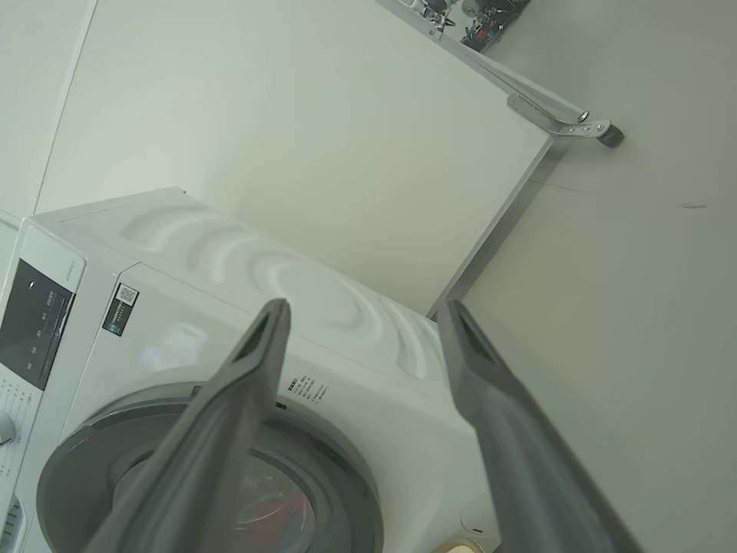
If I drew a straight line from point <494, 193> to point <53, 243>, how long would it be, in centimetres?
91.7 centimetres
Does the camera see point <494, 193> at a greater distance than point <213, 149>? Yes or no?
yes
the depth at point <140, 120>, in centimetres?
81.2 centimetres
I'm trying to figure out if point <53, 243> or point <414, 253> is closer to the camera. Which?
point <53, 243>
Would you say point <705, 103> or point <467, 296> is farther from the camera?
point <467, 296>
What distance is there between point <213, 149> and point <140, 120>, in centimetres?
16.2 centimetres
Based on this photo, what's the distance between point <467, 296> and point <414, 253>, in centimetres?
21.4 centimetres
